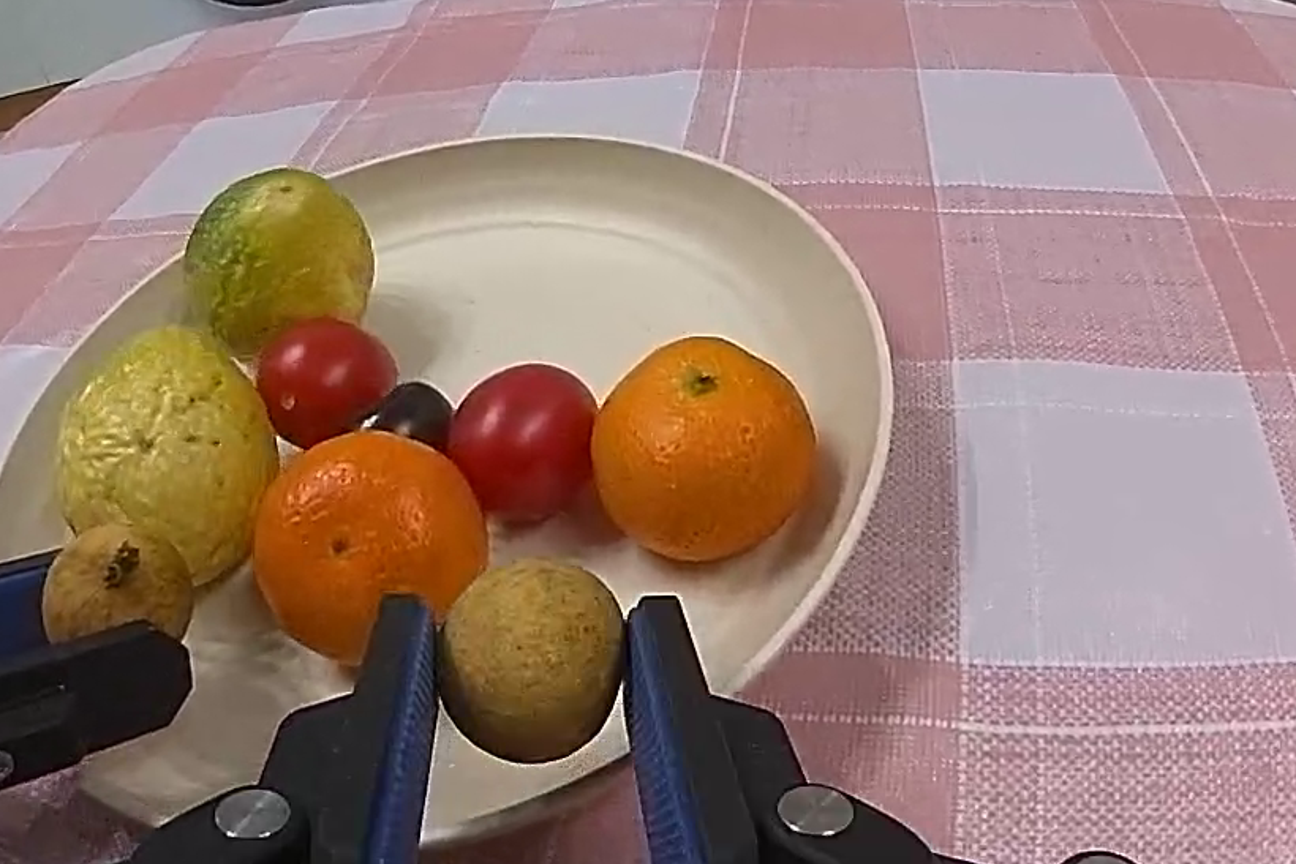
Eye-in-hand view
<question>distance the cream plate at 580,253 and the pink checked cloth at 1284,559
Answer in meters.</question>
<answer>Approx. 0.184 m</answer>
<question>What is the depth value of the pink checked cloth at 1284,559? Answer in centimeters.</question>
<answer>Approx. 14.6 cm</answer>
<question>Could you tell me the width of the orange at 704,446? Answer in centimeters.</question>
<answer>Approx. 3.9 cm</answer>
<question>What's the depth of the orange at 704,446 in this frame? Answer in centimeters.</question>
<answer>Approx. 16.3 cm</answer>
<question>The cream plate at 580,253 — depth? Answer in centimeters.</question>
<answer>Approx. 25.2 cm</answer>
